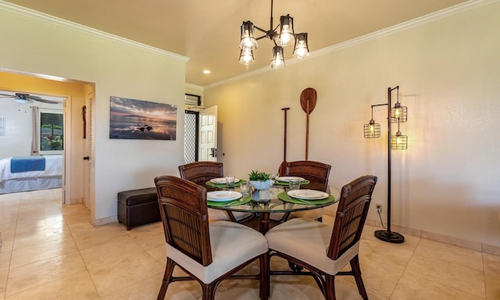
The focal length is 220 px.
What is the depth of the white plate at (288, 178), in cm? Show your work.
Opposite edges: (275, 179), (304, 179)
Physical size ≈ 30.2 cm
Apparent size = 304 − 275 = 29 px
Depth = focal length × physical size ÷ apparent size = 220 × 30.2 ÷ 29 = 229.1 cm
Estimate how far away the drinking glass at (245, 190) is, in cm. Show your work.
Opposite edges: (246, 181), (246, 196)
Physical size ≈ 12.2 cm
Apparent size = 196 − 181 = 15 px
Depth = focal length × physical size ÷ apparent size = 220 × 12.2 ÷ 15 = 178.9 cm
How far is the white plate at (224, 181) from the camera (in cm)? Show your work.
Opposite edges: (209, 181), (240, 179)
Physical size ≈ 31.1 cm
Apparent size = √((240 − 209)² + (181 − 179)²) = 31 px
Depth = focal length × physical size ÷ apparent size = 220 × 31.1 ÷ 31 = 220.7 cm
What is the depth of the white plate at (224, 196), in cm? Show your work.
Opposite edges: (206, 196), (242, 196)
Physical size ≈ 25.7 cm
Apparent size = 242 − 206 = 36 px
Depth = focal length × physical size ÷ apparent size = 220 × 25.7 ÷ 36 = 157.1 cm
